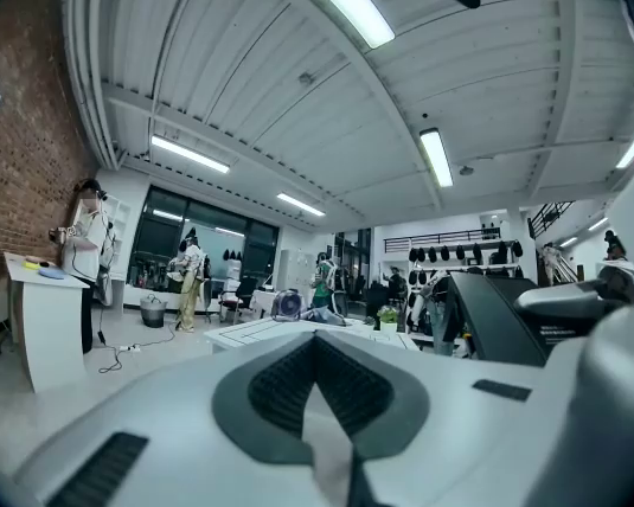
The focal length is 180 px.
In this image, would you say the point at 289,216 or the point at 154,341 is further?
the point at 289,216

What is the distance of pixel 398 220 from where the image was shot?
4107 mm

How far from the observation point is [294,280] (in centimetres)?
463.3

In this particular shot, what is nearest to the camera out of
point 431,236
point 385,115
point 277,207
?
point 385,115

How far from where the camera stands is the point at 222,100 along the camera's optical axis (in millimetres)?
1510

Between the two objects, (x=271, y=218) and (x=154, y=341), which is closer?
(x=154, y=341)

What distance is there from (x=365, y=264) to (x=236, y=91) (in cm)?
598.4

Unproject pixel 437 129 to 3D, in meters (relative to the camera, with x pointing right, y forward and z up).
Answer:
(1.218, 1.368, 1.222)

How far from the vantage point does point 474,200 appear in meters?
2.956

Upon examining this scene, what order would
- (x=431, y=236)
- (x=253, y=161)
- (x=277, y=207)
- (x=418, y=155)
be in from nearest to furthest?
1. (x=418, y=155)
2. (x=253, y=161)
3. (x=277, y=207)
4. (x=431, y=236)

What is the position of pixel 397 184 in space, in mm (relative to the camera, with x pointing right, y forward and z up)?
(1480, 2989, 1259)

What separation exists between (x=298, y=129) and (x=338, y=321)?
2296mm

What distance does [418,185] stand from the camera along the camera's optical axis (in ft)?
9.556

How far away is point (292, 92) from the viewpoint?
148.0 centimetres

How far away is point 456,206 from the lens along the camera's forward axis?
323.3 centimetres

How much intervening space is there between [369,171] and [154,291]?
4.626 meters

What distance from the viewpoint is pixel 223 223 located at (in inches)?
164.22

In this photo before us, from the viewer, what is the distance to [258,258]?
15.729 ft

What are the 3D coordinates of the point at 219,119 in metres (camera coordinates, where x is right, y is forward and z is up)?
(-1.249, 1.785, 1.736)

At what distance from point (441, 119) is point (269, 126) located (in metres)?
2.093

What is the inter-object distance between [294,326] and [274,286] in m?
3.946

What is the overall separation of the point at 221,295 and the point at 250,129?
313.3cm

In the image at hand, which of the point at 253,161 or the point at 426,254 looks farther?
the point at 426,254
